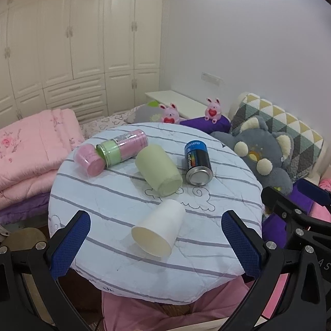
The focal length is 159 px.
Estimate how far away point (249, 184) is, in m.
0.374
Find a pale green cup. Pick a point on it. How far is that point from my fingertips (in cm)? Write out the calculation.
Where the fingertips would meet: pixel (154, 207), depth ≈ 13.1 cm
Pale green cup: pixel (158, 170), depth ≈ 32.8 cm
Forward = object depth - fingertip depth = 32.8 - 13.1 = 19.7 cm
Right of the fingertips ≈ 0.8 cm
Down from the fingertips ≈ -2.6 cm
Total distance = sqrt(forward^2 + right^2 + down^2) = sqrt(19.7^2 + 0.8^2 + (-2.6)^2) = 19.9 cm
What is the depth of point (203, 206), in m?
0.326
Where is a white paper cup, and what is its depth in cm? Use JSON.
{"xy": [158, 226], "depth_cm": 21.6}
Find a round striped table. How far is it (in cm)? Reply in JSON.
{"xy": [117, 199], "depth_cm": 33.3}
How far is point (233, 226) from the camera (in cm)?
8.8
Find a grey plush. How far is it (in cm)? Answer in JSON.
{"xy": [260, 156], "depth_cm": 73.3}
